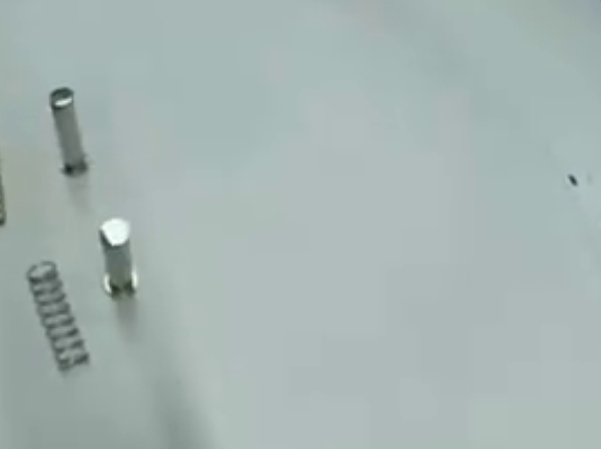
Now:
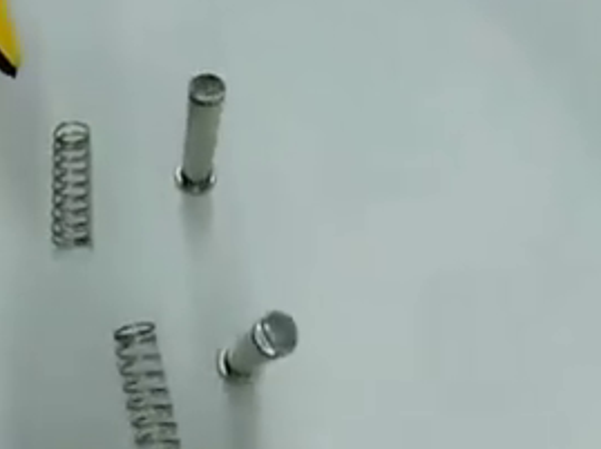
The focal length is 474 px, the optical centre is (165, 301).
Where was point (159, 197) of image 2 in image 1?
[52, 182]
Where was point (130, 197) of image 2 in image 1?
[31, 186]
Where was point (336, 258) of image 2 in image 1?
[186, 201]
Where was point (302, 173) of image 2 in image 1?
[155, 147]
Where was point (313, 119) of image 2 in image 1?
[162, 107]
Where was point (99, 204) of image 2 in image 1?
[10, 194]
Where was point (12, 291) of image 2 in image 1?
out of view
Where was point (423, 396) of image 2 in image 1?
[273, 290]
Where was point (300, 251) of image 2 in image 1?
[157, 201]
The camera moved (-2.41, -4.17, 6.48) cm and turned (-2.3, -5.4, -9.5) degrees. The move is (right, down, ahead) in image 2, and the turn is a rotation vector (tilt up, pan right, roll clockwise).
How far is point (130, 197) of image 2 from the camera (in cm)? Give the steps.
Match in image 1: (31, 186)
Lens distortion: too large to triangulate
Depth by eye ≈ 18.5 cm
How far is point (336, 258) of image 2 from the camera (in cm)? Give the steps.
Match in image 1: (186, 201)
Lens distortion: too large to triangulate
Depth by eye ≈ 17.9 cm
